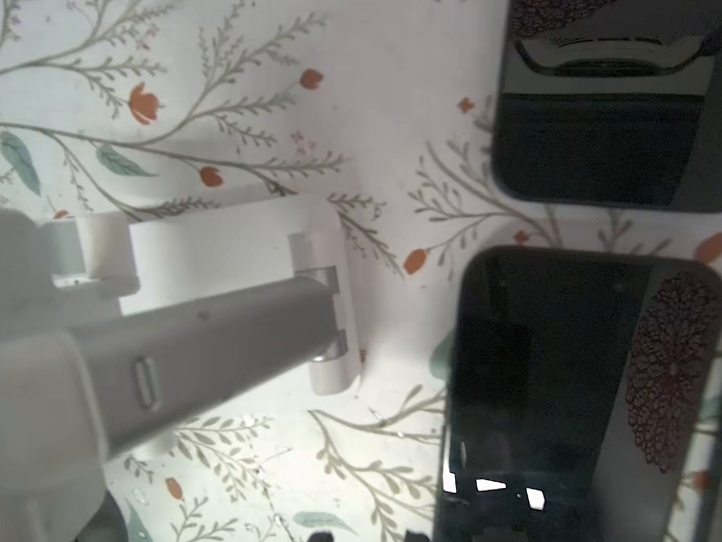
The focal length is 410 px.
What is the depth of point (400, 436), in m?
0.14
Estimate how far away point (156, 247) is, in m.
0.14
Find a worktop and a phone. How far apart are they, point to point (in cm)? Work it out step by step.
Worktop: at (233, 475), depth: about 15.9 cm
Phone: at (565, 463), depth: about 13.3 cm
Difference across the image: about 11.9 cm
Depth difference = 15.9 - 13.3 = 2.6 cm
Total distance = sqrt(difference across the image^2 + depth difference^2) = sqrt(11.9^2 + 2.6^2) = 12.2 cm
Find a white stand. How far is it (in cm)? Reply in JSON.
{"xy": [220, 325], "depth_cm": 8.2}
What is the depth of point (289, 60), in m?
0.12
